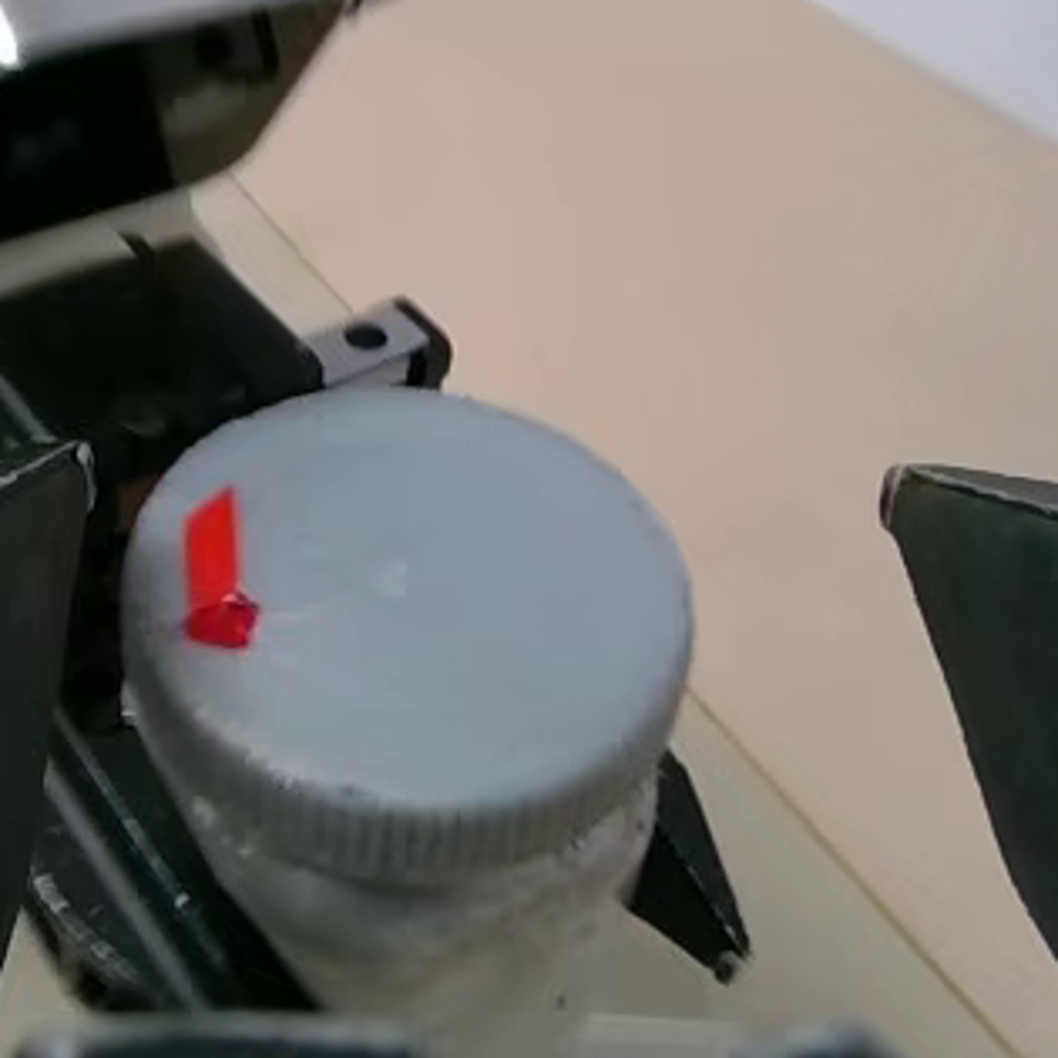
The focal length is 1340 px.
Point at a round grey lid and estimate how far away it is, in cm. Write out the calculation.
Pixel: (411, 609)
Opposite edges: (125, 634), (690, 634)
Size in pixels = 690 - 125 = 565 px
Physical size: about 4.5 cm
Depth = focal length * physical size / size in pixels = 1340 * 4.5 / 565 = 10.7 cm
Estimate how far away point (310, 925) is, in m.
0.101
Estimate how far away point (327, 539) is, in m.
0.111
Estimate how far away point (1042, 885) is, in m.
0.083
